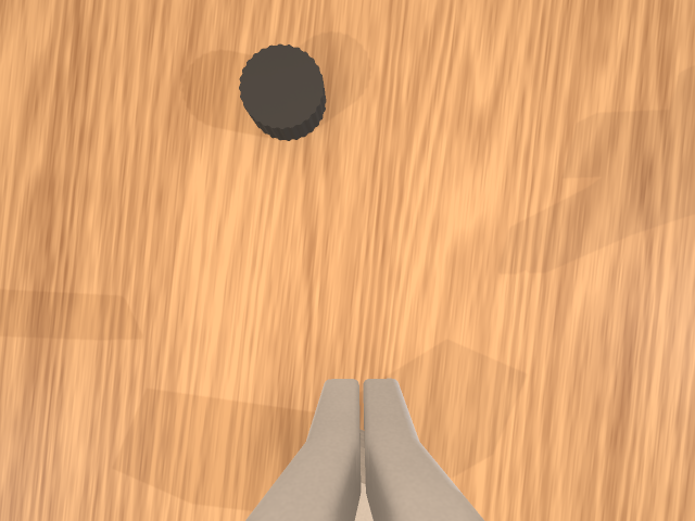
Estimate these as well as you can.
The z-distance from the camera to the spot at pixel (152, 404) is 14.2 centimeters.
Going straight from the spot at pixel (32, 321) to the cap at pixel (283, 91) covers 13.8 centimeters.
The distance of the spot at pixel (289, 12) from the spot at pixel (152, 404) is about 16.9 centimeters.
From the spot at pixel (609, 218) to the spot at pixel (437, 396) it is 10.0 centimeters.
The cap at pixel (283, 91) sits 12.9 centimeters from the camera.
